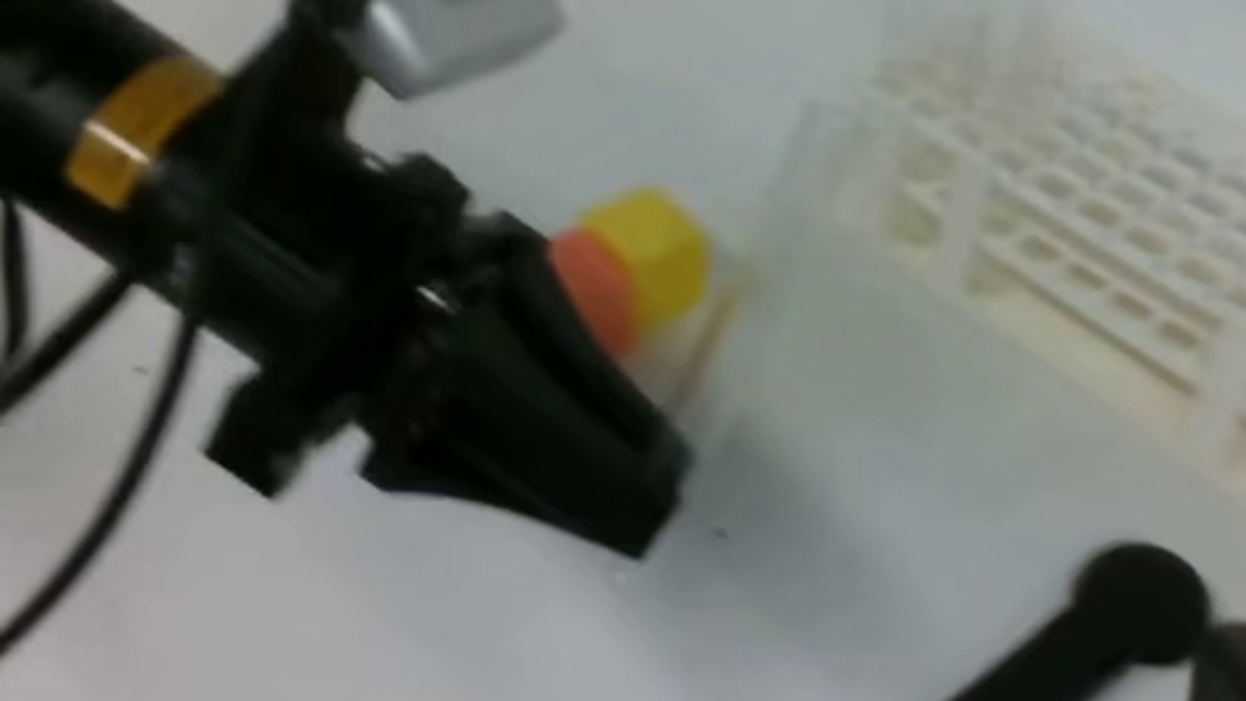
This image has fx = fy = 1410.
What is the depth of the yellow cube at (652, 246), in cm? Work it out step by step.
True span ≈ 4.8 cm
Edges: (627, 199), (688, 311)
Span in pixels = √((688 − 627)² + (311 − 199)²) = 128 px
Distance = focal length × true span ÷ span in pixels = 1410 × 4.8 ÷ 128 = 52.9 cm
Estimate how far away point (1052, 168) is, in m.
0.501
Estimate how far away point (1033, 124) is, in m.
0.519
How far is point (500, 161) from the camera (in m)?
0.617
